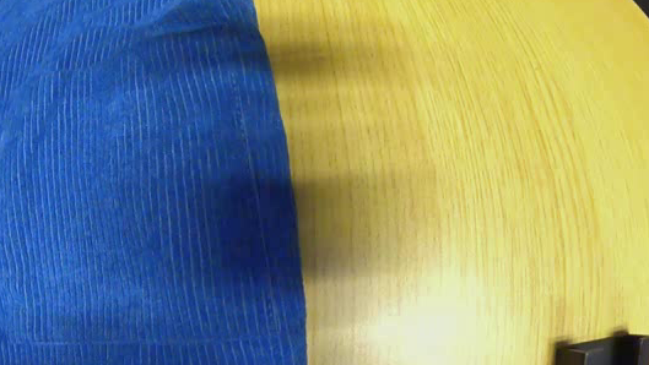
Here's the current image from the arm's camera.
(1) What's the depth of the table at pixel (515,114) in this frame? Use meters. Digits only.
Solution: 0.171
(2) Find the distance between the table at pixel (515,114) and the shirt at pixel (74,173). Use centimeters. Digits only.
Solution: 19.8
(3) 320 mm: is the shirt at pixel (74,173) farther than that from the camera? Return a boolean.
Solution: false
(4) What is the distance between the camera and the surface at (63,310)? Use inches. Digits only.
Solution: 4.7
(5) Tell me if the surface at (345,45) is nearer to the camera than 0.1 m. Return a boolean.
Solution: false
